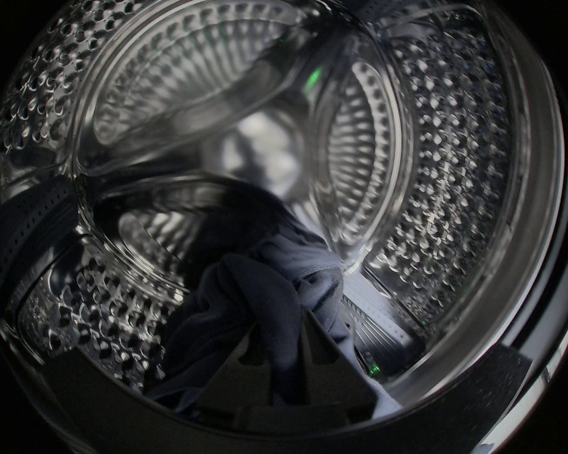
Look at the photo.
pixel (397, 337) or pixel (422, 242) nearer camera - Pixel (397, 337).
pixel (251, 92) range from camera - 10 cm.
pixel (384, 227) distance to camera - 26 cm.
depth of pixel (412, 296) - 17 cm.
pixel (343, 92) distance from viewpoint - 13 cm.
